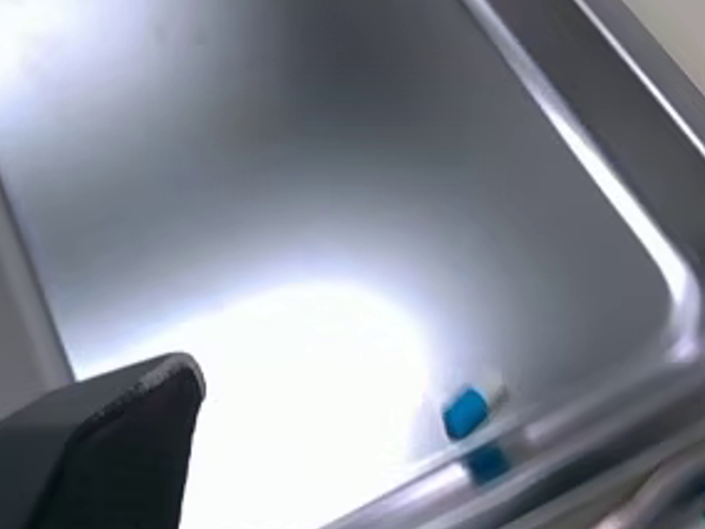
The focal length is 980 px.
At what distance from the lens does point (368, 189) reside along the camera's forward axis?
11.44 inches

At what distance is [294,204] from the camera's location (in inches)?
11.49

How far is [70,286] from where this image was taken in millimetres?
286

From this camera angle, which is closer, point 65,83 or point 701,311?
point 701,311

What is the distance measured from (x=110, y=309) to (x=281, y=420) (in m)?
0.061

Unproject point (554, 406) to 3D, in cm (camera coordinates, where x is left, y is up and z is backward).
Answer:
(-5.3, -3.7, -24.7)

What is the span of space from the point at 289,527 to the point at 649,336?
10.6 centimetres

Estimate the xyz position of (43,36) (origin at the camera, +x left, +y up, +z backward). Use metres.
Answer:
(0.100, 0.074, -0.337)

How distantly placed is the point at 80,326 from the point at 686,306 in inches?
6.57

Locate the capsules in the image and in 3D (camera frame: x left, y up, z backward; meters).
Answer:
(470, 415), at (-0.030, -0.039, -0.244)

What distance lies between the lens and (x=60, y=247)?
0.962 feet

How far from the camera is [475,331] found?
26.2 cm

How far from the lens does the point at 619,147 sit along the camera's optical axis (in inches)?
11.04

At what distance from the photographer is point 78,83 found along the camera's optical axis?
12.81 inches

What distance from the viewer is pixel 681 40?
309 mm

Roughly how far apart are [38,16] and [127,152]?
69mm

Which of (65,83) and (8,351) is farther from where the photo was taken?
(65,83)
